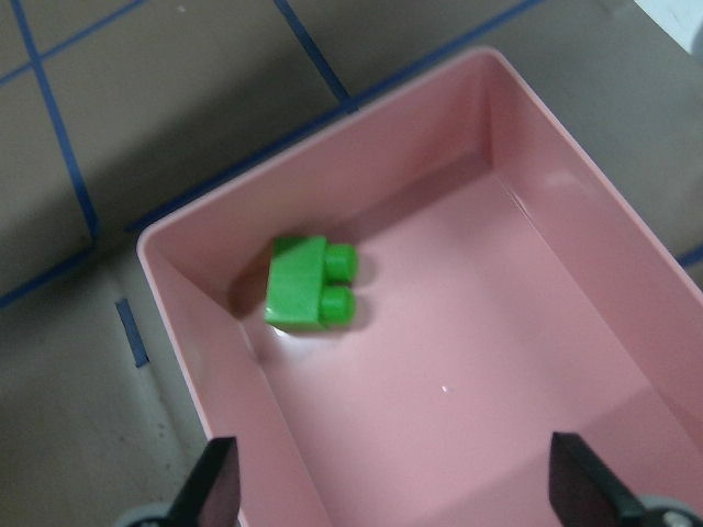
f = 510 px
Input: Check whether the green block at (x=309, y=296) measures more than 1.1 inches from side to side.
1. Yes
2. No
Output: 1
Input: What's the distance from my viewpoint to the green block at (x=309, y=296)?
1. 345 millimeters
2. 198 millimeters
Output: 1
